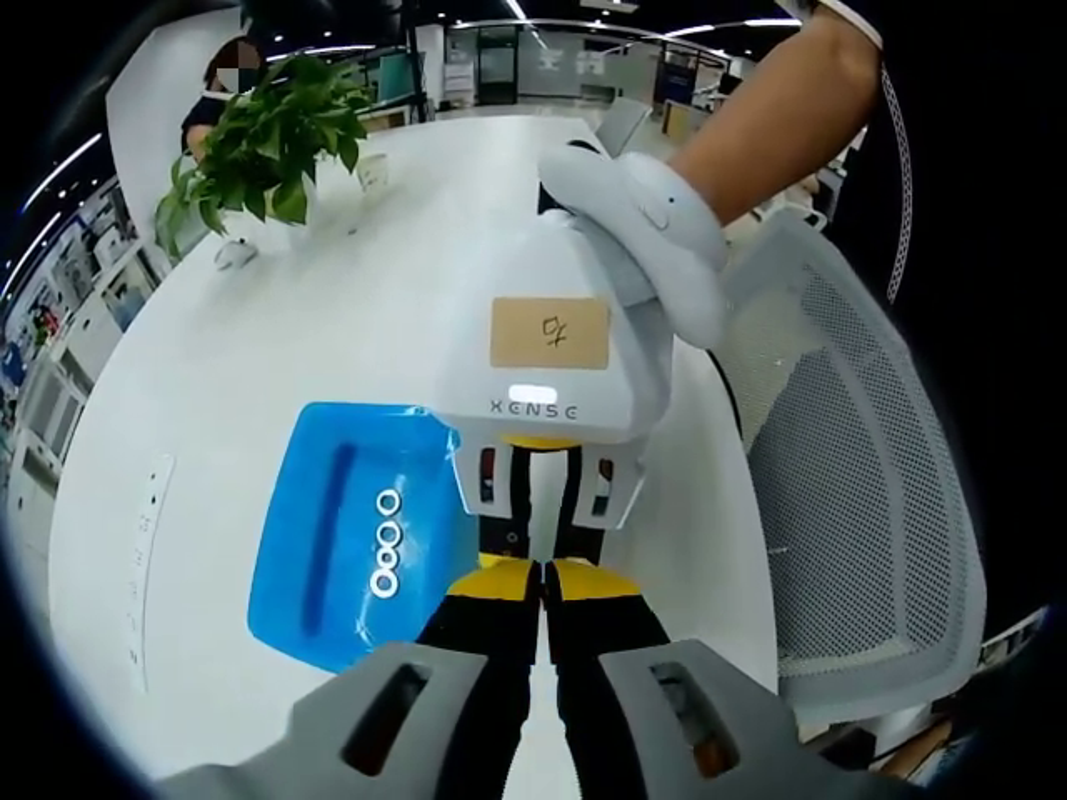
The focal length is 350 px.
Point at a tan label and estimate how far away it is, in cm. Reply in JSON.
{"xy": [539, 332], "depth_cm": 7.5}
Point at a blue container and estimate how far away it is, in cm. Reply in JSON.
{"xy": [317, 612], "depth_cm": 17.1}
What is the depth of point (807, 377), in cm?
26.2
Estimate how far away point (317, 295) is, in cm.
36.8
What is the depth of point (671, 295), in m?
0.07
